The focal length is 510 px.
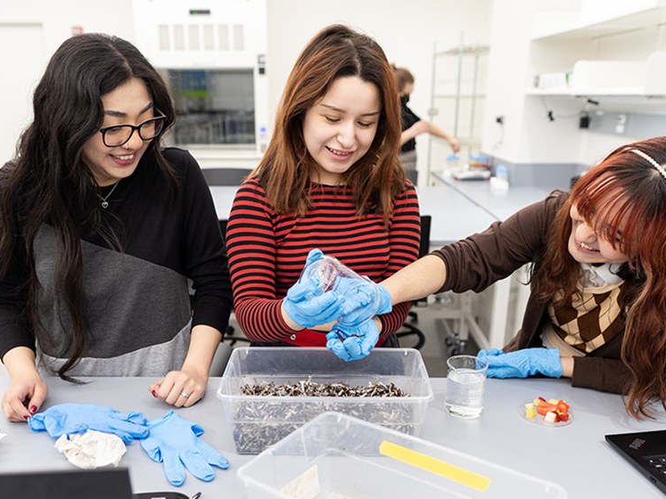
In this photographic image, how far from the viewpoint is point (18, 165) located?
103cm

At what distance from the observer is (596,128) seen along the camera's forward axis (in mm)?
3222

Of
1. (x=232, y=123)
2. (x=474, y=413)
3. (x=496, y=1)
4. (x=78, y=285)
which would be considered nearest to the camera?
(x=474, y=413)

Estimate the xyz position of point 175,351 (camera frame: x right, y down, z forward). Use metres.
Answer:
(-0.39, 0.25, 1.25)

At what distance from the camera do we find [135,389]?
993 millimetres

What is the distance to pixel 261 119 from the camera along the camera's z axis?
4570mm

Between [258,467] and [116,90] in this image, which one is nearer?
[258,467]

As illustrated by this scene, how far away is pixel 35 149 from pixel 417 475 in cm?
93

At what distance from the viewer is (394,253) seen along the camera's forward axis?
1171mm

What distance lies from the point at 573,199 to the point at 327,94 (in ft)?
1.72

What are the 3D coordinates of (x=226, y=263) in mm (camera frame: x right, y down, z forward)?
(-258, 34, 1245)

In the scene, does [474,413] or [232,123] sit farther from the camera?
[232,123]

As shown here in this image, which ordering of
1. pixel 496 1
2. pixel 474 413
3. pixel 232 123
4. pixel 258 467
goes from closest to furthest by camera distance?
pixel 258 467
pixel 474 413
pixel 496 1
pixel 232 123

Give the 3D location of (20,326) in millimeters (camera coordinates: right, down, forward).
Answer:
(-660, 163, 1083)

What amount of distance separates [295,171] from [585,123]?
2859mm

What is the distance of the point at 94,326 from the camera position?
3.83ft

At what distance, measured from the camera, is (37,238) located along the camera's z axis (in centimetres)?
111

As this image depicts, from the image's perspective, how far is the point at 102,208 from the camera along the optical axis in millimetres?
1140

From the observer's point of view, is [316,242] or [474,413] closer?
[474,413]

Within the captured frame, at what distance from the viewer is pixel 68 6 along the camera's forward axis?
4604 mm

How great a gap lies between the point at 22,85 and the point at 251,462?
5.35m

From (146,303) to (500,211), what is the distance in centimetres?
198

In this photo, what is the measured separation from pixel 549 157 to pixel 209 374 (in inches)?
117
